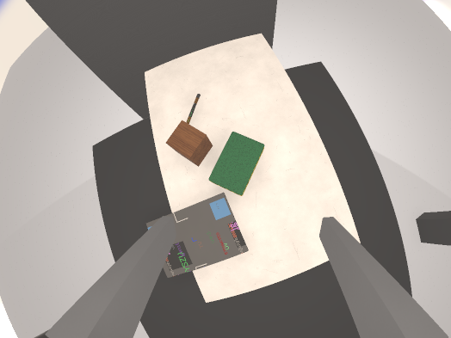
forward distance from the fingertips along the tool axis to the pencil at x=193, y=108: 35.4 cm
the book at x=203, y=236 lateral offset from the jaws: 8.8 cm left
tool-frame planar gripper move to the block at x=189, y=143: 10.8 cm left, 1.3 cm up
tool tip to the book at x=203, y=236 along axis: 21.6 cm
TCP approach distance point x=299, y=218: 24.1 cm
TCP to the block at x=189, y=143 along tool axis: 25.0 cm
